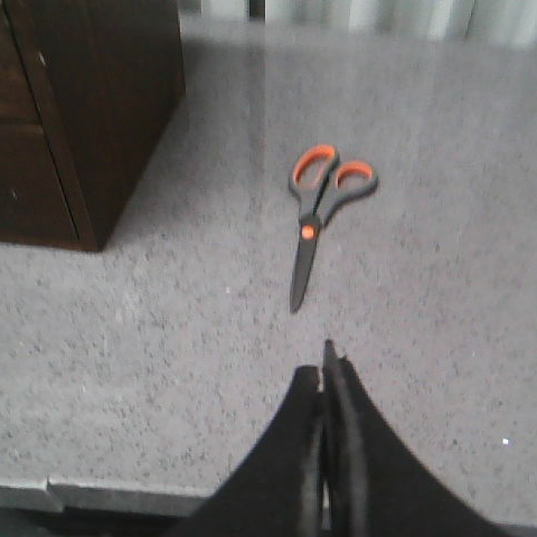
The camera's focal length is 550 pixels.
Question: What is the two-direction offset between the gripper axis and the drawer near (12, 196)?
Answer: In the gripper's own frame, pointing the fingers straight at the drawer near (12, 196) calls for a shift of 21.1 cm to the left and 2.4 cm down.

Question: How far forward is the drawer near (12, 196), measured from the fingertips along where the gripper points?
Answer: Approx. 26.7 cm.

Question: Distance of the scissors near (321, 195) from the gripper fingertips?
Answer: Approximately 37.6 cm.

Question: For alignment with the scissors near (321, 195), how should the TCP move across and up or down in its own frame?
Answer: It's 0.1 cm to the left and 4.9 cm down in the gripper's frame.

